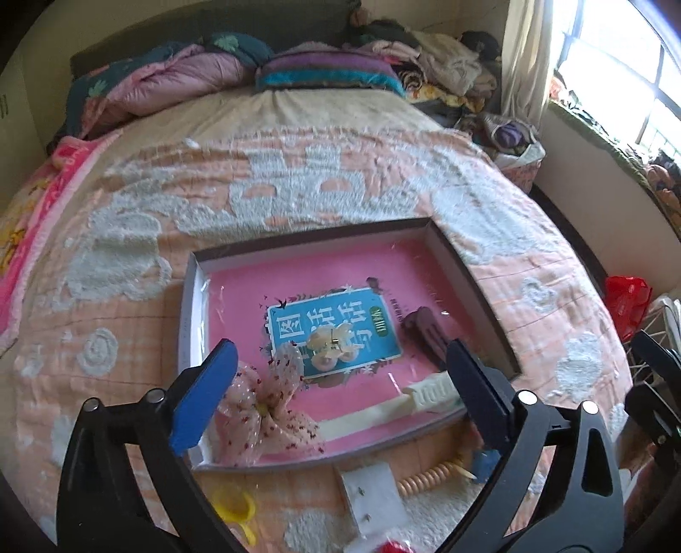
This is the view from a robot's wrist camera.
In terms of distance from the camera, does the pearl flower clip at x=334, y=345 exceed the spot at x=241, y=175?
No

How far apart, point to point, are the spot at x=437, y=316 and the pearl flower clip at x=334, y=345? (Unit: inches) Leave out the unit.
4.9

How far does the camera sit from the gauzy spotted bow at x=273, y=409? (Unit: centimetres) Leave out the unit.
18.5

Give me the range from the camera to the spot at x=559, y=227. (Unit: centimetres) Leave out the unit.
125.5

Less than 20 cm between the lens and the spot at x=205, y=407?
Yes

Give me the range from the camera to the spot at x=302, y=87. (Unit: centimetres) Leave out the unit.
84.2

